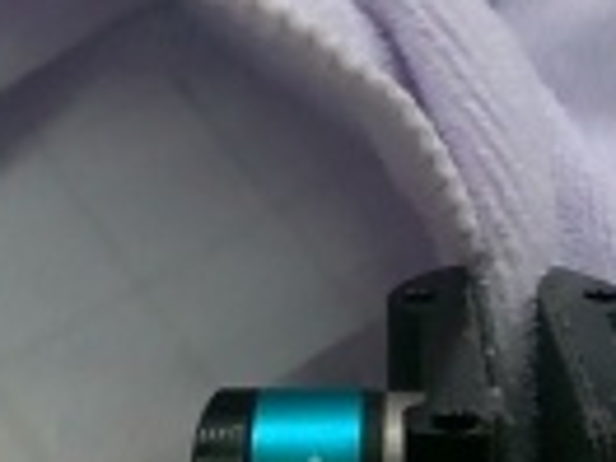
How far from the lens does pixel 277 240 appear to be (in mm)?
114

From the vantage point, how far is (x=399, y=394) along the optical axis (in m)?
0.086

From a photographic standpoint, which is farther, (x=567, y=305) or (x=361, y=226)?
(x=361, y=226)

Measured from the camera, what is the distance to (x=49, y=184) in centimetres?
11.6

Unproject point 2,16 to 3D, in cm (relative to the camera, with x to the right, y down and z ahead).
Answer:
(-3.3, -2.3, 11.6)

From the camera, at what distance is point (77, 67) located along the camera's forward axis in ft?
0.408

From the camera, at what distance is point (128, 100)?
12.2 cm

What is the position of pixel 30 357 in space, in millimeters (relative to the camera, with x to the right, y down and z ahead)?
(-32, 15, 121)

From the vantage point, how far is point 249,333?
0.108 m

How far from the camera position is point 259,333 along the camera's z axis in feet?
0.353

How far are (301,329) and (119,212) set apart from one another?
0.95 inches

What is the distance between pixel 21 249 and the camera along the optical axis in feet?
0.364

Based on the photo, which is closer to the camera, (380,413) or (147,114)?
(380,413)

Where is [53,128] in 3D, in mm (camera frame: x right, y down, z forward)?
(-29, -11, 120)

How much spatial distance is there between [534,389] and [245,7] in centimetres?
4.8

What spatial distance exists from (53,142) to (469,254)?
49mm

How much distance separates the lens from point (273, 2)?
4.13 inches

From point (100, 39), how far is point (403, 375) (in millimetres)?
60

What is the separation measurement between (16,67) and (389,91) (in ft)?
0.141

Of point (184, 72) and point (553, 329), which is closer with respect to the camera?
point (553, 329)
